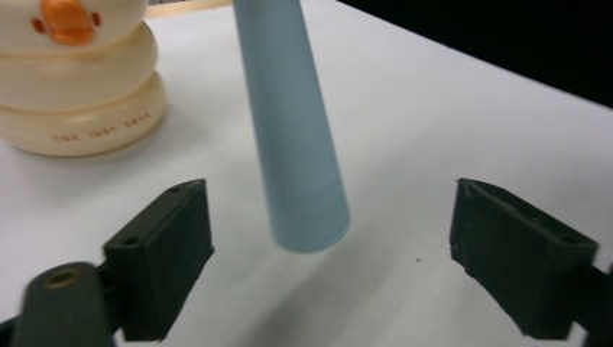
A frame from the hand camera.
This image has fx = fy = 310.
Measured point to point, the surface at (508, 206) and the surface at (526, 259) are 0.014 m apart.
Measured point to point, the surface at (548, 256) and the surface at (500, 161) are 0.222 m apart.
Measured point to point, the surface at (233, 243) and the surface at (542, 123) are 0.317 m apart.
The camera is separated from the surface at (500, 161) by 0.256 m.
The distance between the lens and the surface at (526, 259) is 0.070 m.
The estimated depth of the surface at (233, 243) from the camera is 0.172 m.
